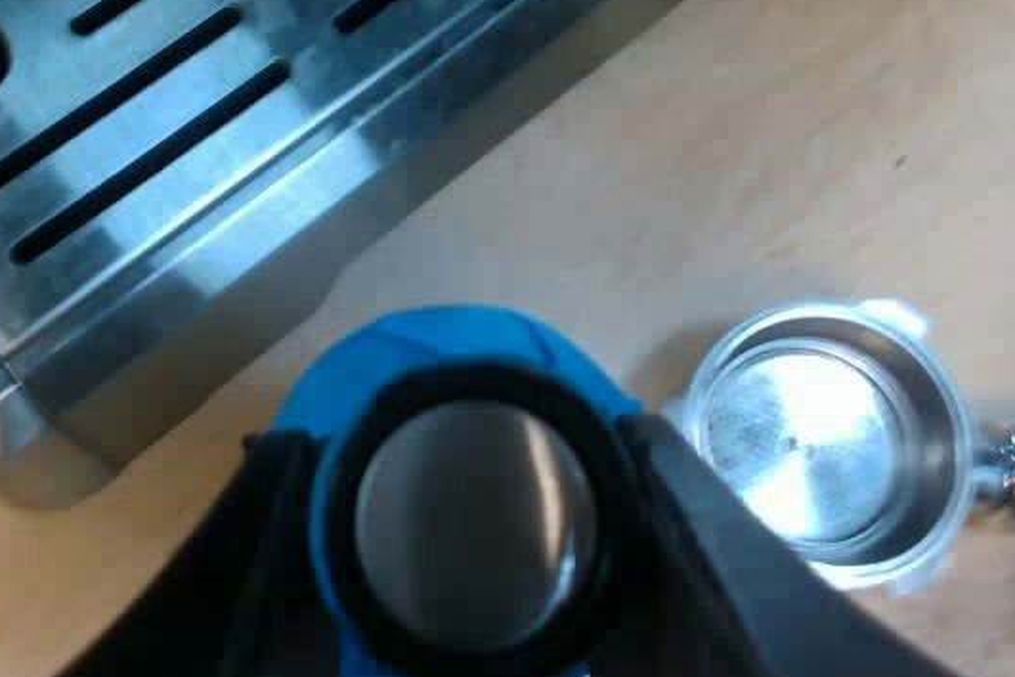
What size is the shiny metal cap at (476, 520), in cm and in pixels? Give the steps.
Actual size ~ 1.8 cm
Edges: (388, 609), (558, 439)
Size in pixels = sqrt((558 - 388)**2 + (609 - 439)**2) = 240 px
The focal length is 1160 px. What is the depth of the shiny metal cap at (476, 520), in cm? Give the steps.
Distance from the camera = focal length * actual size / size in pixels = 1160 * 1.8 / 240 = 8.7 cm
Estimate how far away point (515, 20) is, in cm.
24.4
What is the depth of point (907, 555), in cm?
24.2
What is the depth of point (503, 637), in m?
0.085
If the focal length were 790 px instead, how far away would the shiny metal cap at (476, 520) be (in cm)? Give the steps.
Distance from the camera = focal length * actual size / size in pixels = 790 * 1.8 / 240 = 5.9 cm
